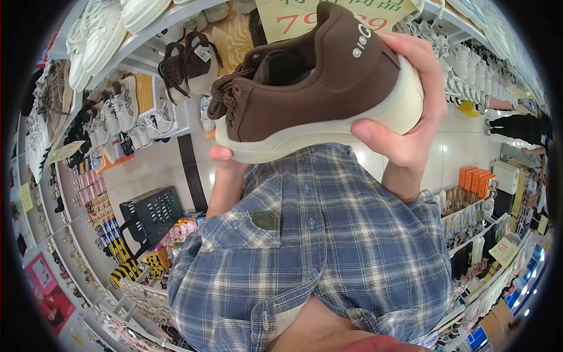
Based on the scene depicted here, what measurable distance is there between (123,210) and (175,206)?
55.4 centimetres

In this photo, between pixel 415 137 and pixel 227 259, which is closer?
pixel 415 137

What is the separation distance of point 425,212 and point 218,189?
382 millimetres

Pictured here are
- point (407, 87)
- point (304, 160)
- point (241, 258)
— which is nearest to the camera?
point (407, 87)

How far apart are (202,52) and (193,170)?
4.194ft

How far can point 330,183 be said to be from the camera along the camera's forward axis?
303 mm

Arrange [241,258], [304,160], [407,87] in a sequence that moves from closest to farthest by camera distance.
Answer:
[407,87], [241,258], [304,160]

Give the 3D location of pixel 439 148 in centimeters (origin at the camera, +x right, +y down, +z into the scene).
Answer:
(160.4, -35.2, 134.5)

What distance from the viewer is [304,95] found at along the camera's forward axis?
0.340 feet

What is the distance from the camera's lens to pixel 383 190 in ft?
0.96

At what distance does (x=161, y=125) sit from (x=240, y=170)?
0.85 m

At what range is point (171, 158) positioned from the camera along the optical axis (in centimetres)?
150.4

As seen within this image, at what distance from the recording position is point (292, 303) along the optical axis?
139 mm

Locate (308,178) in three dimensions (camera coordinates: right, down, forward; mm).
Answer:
(40, -7, 308)

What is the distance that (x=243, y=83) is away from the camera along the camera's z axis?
0.11 metres

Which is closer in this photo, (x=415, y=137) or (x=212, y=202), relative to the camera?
(x=415, y=137)

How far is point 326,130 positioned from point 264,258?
6.10 inches

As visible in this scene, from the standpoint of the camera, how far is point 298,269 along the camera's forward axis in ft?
0.60

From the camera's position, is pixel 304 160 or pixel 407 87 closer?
pixel 407 87

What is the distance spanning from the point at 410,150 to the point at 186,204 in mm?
1881

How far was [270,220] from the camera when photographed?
226 mm

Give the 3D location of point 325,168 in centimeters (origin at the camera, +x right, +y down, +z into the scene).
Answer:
(7.4, -2.7, 33.2)

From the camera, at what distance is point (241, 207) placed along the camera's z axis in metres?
0.27
